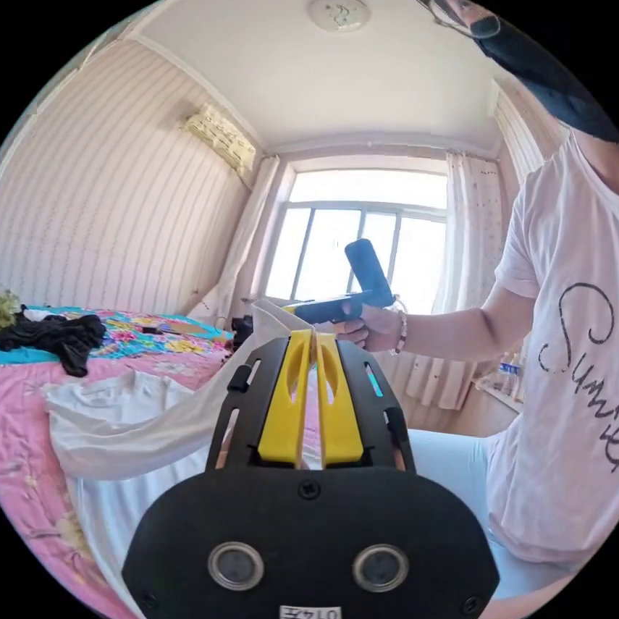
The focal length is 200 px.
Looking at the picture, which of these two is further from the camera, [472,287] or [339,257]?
[339,257]

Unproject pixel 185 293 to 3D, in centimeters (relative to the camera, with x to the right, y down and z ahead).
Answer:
(-138.1, -20.3, 204.9)

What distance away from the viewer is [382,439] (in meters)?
0.06

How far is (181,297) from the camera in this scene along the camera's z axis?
2.00 m

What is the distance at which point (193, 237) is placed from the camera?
2.00 metres

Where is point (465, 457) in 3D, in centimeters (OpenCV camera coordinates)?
(32.9, 30.2, 27.6)

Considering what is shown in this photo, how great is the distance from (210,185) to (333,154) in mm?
1546

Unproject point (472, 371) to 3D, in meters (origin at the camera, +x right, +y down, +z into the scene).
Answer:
(1.341, 0.474, 1.297)

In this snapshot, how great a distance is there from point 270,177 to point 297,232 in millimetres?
898

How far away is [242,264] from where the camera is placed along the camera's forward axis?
7.794 ft

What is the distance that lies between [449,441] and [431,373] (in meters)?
1.31

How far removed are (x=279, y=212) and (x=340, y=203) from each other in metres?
0.81

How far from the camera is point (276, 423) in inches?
2.59

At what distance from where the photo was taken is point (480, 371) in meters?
1.27

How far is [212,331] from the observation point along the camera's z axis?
160.4 cm

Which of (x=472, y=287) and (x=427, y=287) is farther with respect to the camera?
(x=427, y=287)

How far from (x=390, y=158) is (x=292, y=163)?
1320 mm

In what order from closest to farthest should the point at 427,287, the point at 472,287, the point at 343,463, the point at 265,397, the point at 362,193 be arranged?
the point at 343,463 < the point at 265,397 < the point at 472,287 < the point at 427,287 < the point at 362,193

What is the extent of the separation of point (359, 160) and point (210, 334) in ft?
8.50

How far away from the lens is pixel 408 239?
2.01 m

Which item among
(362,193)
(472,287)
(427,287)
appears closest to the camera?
(472,287)

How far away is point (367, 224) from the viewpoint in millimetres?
2228

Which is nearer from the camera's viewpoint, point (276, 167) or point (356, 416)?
point (356, 416)
